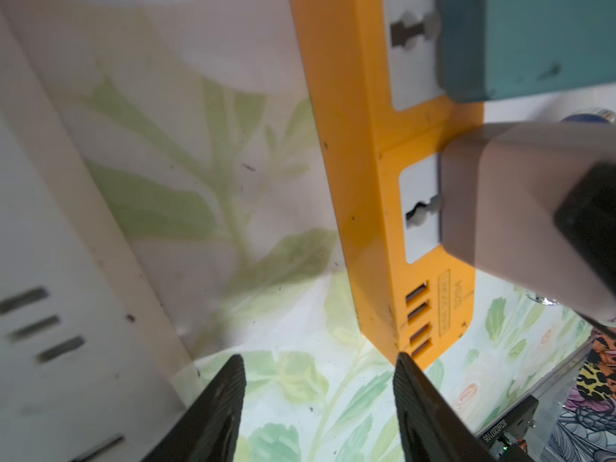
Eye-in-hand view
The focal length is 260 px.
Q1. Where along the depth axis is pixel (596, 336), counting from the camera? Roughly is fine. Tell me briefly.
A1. Approximately 44cm.

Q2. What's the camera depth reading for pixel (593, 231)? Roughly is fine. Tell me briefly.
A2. The camera is 6cm from pixel (593, 231).

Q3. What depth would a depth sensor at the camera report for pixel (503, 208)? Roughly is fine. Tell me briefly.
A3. Close to 7cm.

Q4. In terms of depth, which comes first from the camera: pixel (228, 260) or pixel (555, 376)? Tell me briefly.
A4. I'd say pixel (228, 260).

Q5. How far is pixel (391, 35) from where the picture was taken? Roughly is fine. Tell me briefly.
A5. Maybe 6cm.

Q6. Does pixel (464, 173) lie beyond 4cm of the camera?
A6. yes

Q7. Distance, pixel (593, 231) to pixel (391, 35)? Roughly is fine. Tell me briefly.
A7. approx 6cm

